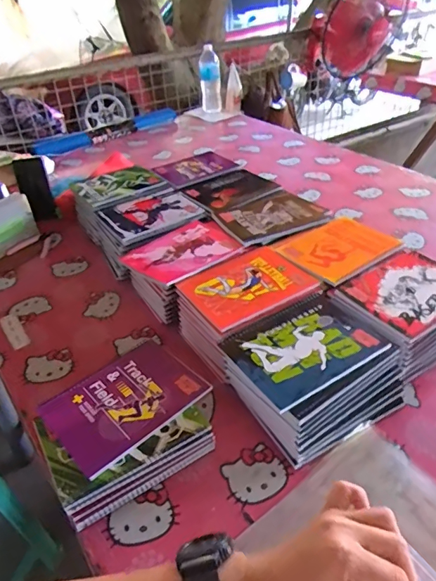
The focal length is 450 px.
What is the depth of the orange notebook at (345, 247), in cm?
84.6
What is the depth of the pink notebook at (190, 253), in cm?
86.5
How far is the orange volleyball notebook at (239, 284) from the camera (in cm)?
76.8
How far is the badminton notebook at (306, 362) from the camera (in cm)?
64.6
